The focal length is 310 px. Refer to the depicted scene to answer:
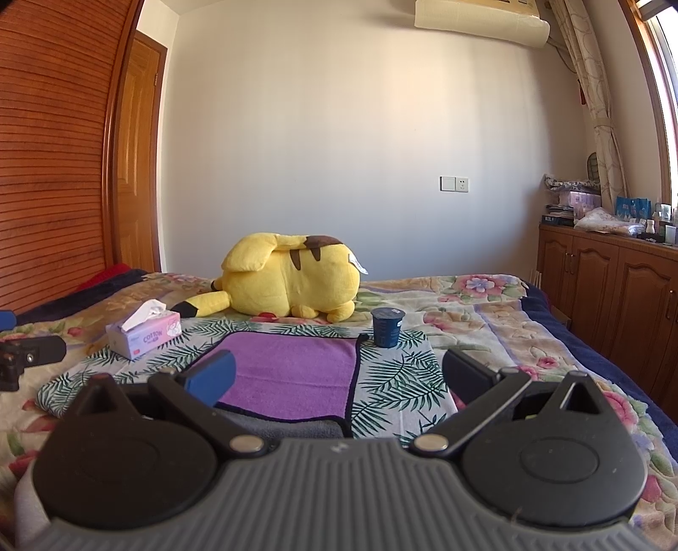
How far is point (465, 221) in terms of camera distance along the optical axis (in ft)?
5.634

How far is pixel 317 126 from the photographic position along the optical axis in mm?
1694

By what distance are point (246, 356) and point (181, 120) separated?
1938 mm

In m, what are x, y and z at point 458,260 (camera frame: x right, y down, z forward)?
(0.701, -0.105, 1.773)

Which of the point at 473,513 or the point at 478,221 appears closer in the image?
the point at 473,513

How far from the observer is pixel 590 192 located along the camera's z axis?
51.66 inches

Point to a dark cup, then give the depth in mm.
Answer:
(387, 326), 595 mm

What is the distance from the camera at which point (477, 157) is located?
1627 mm

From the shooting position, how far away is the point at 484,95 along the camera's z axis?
5.026ft

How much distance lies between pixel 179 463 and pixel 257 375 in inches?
18.50

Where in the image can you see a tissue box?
[143,334]

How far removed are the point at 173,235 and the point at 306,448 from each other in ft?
7.332

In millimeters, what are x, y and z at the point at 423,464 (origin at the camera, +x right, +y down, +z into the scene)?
(15, 35, 49)

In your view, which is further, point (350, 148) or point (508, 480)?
point (350, 148)

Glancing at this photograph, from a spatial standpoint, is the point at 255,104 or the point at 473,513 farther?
the point at 255,104

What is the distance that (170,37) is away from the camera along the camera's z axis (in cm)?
157.0

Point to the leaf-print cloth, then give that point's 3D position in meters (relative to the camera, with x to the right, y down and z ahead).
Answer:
[393, 381], at (0.087, 0.166, 0.481)

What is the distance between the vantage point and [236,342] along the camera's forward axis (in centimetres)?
60.5

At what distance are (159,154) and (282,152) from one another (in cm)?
90.8

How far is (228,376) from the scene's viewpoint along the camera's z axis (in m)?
0.114
